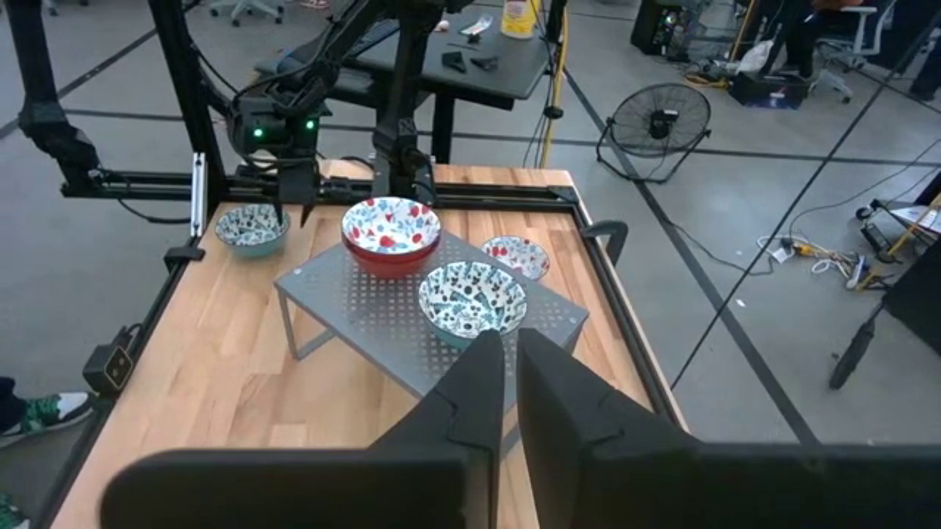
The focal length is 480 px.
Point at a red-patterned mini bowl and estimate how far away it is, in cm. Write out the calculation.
Position in the image: (390, 227)
Opposite edges: (341, 229), (440, 229)
Apparent size = 440 - 341 = 99 px
Real size ≈ 12.0 cm
Distance from the camera = focal length * real size / apparent size = 480 * 12.0 / 99 = 58.2 cm
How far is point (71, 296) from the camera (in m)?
1.792
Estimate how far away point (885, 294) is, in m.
2.176
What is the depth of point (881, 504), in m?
0.036
